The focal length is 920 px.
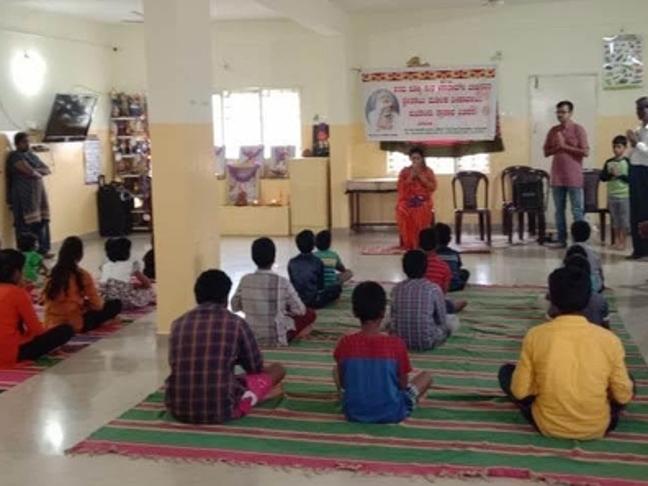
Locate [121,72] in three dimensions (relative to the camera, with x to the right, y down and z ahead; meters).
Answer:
(-3.06, -2.58, 13.93)

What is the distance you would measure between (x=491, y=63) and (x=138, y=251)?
539cm

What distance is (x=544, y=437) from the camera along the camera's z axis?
4.33 m

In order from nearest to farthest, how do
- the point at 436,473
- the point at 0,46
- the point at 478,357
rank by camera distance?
the point at 436,473, the point at 478,357, the point at 0,46

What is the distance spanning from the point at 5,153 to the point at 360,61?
4.98 meters

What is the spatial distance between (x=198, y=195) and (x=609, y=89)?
7525mm

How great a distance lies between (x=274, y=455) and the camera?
4.23 meters

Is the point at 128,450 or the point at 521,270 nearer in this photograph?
the point at 128,450

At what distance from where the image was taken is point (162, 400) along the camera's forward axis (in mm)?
5168

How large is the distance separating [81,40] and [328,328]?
7.92m

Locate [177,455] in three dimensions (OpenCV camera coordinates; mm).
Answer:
(-682, 990, 4281)

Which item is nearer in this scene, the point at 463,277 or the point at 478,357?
the point at 478,357

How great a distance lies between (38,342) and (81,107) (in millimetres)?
7270

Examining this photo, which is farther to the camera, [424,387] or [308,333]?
[308,333]

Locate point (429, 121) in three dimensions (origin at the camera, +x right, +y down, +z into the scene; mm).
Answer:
(1463, -1678, 12742)

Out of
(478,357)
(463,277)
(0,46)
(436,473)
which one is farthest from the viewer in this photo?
(0,46)

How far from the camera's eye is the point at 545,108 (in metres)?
12.6

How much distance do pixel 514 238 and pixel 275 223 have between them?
3335 millimetres

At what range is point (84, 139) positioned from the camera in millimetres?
12984

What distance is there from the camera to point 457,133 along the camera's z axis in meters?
12.7

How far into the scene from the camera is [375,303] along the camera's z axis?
445 centimetres

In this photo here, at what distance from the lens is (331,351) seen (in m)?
6.17

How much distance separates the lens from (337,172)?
12898 mm
